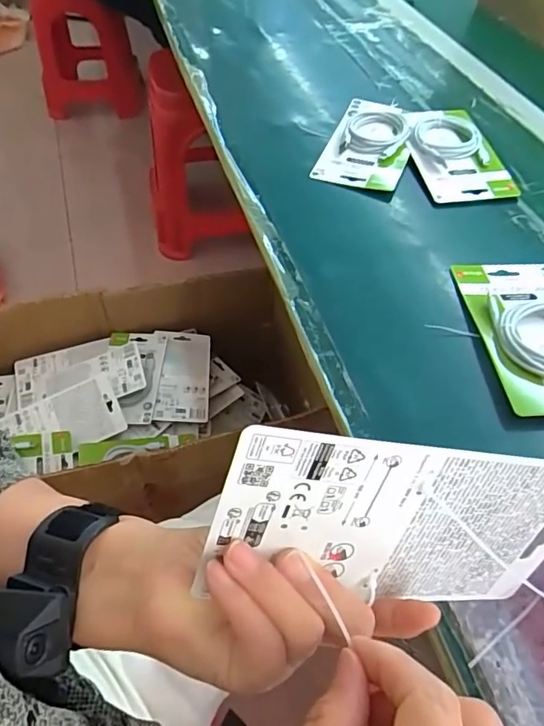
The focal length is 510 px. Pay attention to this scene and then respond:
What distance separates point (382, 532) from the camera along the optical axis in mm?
228

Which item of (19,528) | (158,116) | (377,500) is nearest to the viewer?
(377,500)

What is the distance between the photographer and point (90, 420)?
0.774 metres

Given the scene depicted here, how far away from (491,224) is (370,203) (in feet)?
0.431

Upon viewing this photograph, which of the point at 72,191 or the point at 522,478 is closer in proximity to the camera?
the point at 522,478

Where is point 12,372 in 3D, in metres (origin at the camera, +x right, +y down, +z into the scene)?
(-0.447, 0.016, 0.872)

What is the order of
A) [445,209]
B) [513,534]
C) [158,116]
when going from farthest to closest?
1. [158,116]
2. [445,209]
3. [513,534]

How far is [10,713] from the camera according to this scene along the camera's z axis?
18.9cm

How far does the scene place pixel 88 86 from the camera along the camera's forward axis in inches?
80.57

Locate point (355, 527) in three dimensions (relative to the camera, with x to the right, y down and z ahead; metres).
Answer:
(0.037, 0.072, 0.224)

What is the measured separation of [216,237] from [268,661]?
1427 millimetres

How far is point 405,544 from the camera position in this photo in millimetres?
237

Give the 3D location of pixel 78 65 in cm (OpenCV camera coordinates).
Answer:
(-80.9, -124.5, 210.5)

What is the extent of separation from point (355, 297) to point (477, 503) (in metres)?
0.289

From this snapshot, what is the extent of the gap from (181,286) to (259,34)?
0.479 metres

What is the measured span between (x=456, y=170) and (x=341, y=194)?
5.40 inches

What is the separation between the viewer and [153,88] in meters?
1.337

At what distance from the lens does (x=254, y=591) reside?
0.208 m

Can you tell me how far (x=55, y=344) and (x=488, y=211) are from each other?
2.284 ft

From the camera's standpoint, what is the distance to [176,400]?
83.3cm

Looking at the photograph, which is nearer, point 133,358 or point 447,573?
point 447,573

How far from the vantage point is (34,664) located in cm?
21.3

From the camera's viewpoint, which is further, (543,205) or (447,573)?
(543,205)
